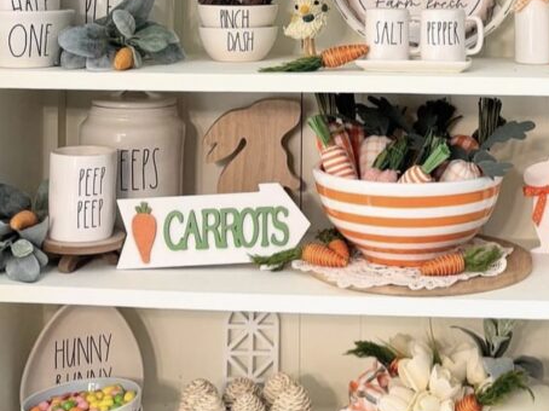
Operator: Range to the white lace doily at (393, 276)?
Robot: approximately 6.5 feet
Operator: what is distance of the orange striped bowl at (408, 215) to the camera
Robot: approximately 6.5 feet
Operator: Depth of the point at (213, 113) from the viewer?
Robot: approximately 7.4 feet
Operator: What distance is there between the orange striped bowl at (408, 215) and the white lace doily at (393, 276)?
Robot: approximately 0.3 feet
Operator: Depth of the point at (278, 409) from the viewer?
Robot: approximately 6.8 feet
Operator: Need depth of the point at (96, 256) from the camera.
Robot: approximately 6.8 feet
